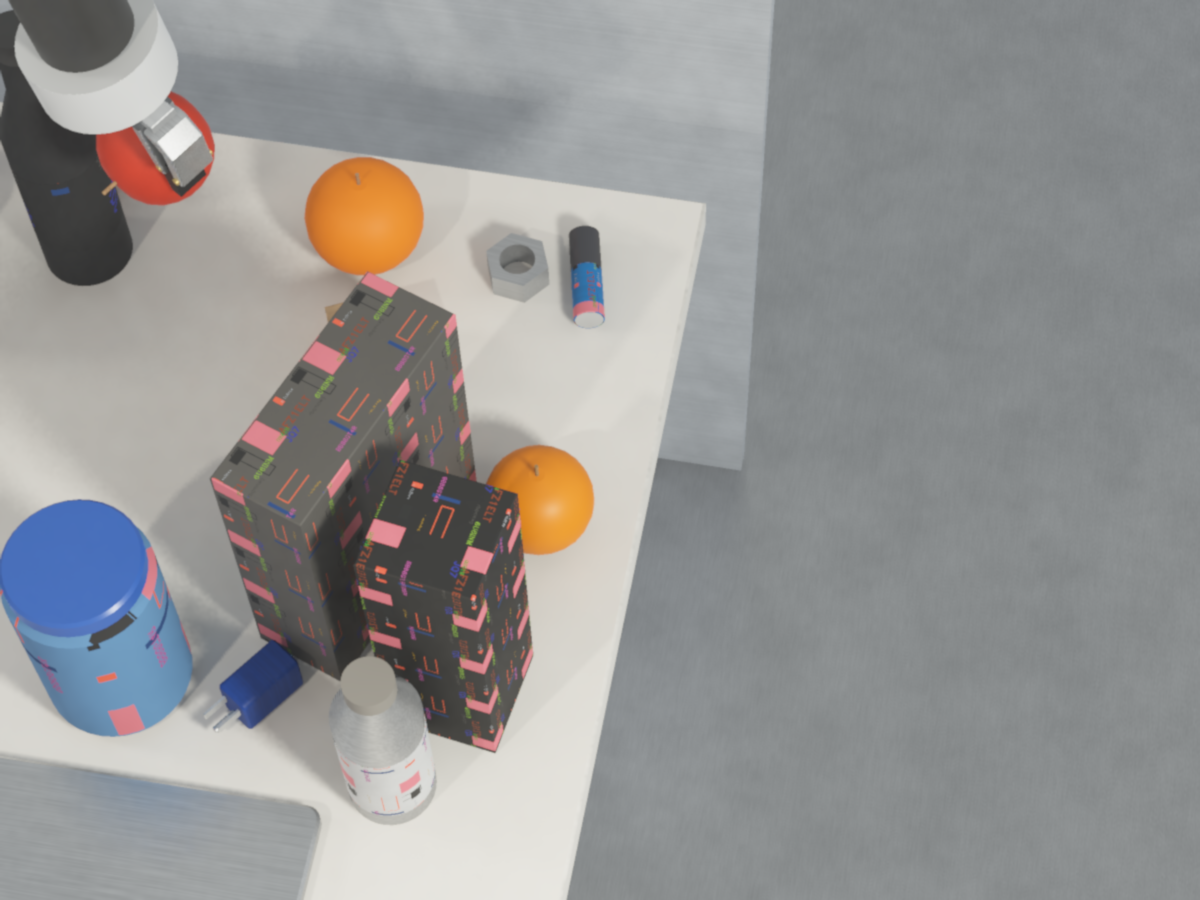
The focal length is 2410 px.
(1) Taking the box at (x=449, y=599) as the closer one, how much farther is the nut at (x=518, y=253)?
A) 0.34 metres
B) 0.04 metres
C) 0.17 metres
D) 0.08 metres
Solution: A
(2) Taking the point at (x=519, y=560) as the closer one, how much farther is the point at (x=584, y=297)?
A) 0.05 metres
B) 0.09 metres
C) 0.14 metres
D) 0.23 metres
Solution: D
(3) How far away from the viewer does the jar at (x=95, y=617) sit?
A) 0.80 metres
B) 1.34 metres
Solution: B
